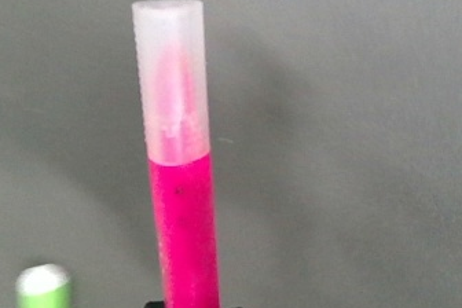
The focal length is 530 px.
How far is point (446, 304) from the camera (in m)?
0.197
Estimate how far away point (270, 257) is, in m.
0.207
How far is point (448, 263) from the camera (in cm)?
18.9
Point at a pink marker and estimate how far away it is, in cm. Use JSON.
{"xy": [168, 25], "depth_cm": 10.9}
